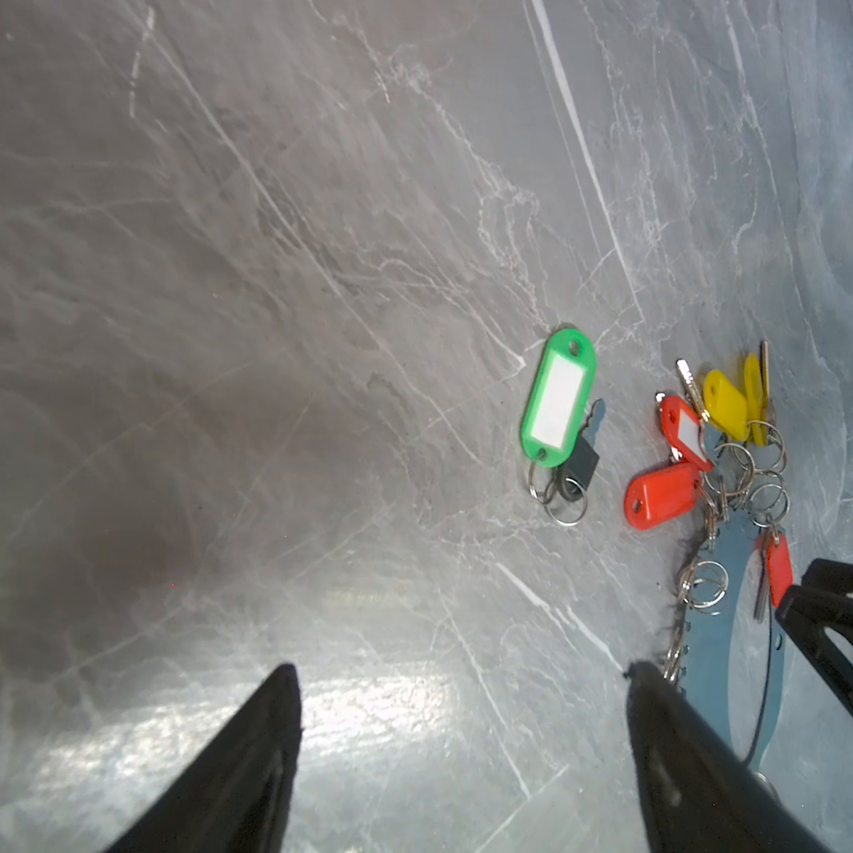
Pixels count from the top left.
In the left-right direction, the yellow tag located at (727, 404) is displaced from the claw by 13 centimeters right.
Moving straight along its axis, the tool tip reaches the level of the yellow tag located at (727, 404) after 15 centimeters.
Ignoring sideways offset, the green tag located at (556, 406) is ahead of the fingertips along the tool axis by 10 centimeters.
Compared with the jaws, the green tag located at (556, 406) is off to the right.
